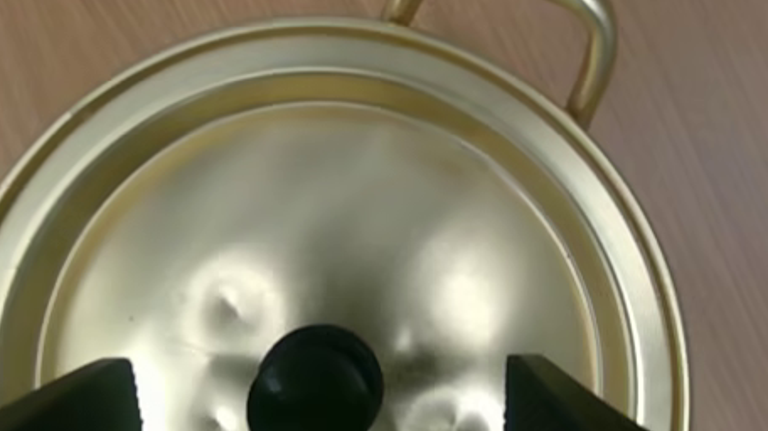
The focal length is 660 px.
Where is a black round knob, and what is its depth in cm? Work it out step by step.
Position in the image: (319, 384)
Edge pixels: (259, 370), (369, 425)
Size in pixels = √((369 - 259)² + (425 - 370)²) = 123 px
Real size ≈ 2.4 cm
Depth = focal length · real size / size in pixels = 660 · 2.4 / 123 = 12.9 cm
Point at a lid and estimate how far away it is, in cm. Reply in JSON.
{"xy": [349, 180], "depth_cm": 16.2}
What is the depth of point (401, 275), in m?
0.157
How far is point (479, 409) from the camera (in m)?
0.152
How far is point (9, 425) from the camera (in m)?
0.084
